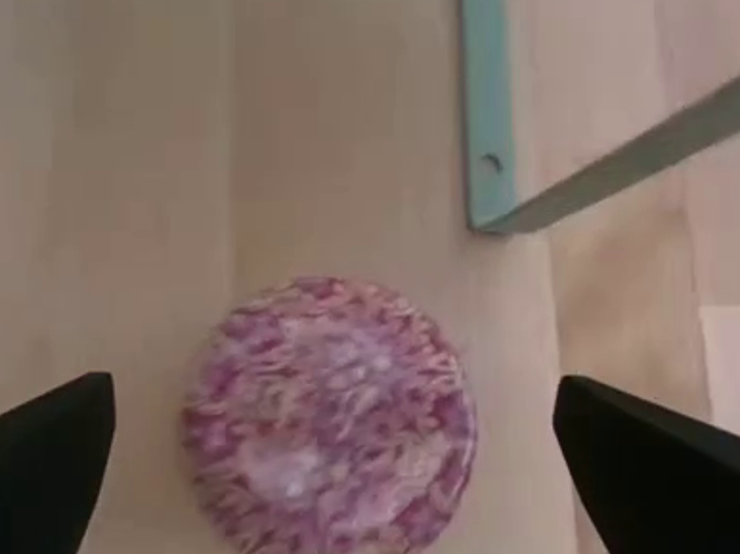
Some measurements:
The pink patterned cup near (x=326, y=425) from point (x=144, y=119), distance in centimeters? -> 10.0
Point (x=498, y=316) from point (x=526, y=400), distance in centimeters? -> 2.4
Point (x=287, y=512) from point (x=375, y=375), distance in centimeters? -> 3.2
Point (x=672, y=425) from point (x=245, y=153), distance in centimeters? -> 12.4
What's the depth to the pink patterned cup near (x=326, y=425) in centimeters? -> 12.2
